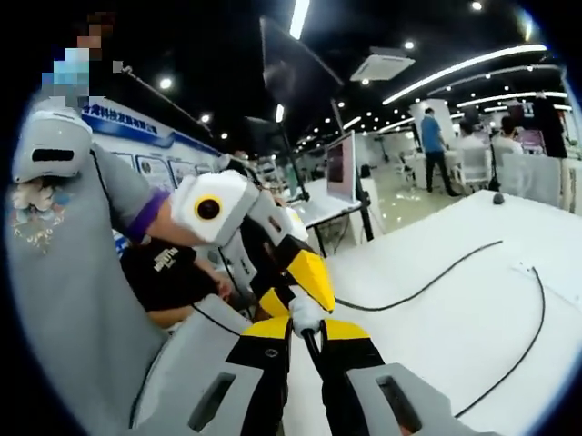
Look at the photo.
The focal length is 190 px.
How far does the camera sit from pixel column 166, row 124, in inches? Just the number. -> 82.2
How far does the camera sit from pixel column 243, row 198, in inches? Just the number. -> 7.1
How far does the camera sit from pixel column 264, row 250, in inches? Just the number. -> 7.6
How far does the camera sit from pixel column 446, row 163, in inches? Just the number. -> 96.1
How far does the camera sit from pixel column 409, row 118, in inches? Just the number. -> 180.3
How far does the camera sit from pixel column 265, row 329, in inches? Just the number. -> 3.3
